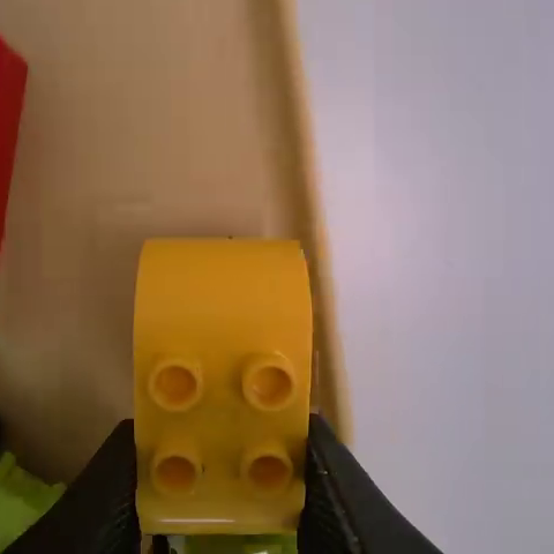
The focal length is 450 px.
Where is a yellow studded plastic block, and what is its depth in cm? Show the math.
Location: (224, 316)
Opposite edges: (135, 386), (309, 386)
Size in pixels = 309 - 135 = 174 px
True size ≈ 3.2 cm
Distance = focal length × true size / size in pixels = 450 × 3.2 / 174 = 8.3 cm
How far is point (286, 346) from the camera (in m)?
0.083
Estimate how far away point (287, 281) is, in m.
0.087
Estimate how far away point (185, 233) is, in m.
0.114
